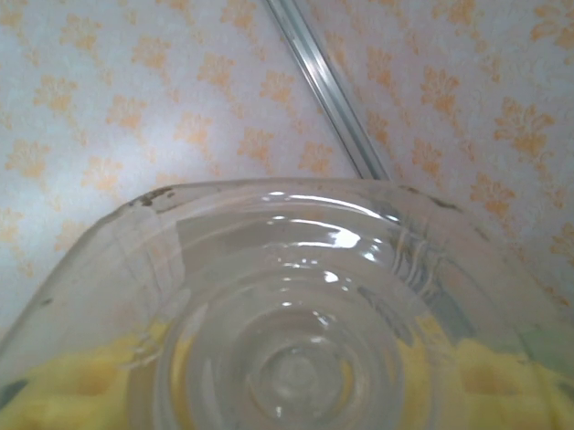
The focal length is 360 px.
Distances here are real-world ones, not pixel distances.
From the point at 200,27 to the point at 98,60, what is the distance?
152mm

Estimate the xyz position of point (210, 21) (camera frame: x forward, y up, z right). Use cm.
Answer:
(52.2, 28.7, -11.3)

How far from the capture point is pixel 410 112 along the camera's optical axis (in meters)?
0.411

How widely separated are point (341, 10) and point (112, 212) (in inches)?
15.89

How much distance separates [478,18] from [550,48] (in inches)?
2.46

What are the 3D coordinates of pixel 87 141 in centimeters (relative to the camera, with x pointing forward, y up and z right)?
(49.6, 10.3, -27.8)

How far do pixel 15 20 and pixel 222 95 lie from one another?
286 millimetres

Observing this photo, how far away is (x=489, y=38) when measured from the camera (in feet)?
0.904

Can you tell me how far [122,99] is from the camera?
503 mm

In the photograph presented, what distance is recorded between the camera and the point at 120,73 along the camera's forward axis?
1.650 ft

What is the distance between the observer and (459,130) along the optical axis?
0.355 metres

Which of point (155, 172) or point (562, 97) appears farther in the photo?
point (155, 172)

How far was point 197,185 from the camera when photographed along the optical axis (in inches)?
20.35

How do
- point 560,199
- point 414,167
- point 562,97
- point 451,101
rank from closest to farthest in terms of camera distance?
point 562,97 → point 560,199 → point 451,101 → point 414,167

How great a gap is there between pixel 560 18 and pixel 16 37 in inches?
23.94

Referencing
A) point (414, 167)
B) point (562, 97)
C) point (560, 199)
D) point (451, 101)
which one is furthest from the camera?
point (414, 167)

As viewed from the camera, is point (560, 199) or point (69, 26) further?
point (69, 26)

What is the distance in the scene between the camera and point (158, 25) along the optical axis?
1.676 feet

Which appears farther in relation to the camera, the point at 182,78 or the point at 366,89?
the point at 182,78

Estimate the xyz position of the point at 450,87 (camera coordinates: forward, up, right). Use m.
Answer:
(0.338, 0.123, 0.157)

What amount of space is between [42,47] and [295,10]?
35.6 centimetres

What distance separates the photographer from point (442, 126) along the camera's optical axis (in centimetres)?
37.5

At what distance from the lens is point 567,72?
0.238 m
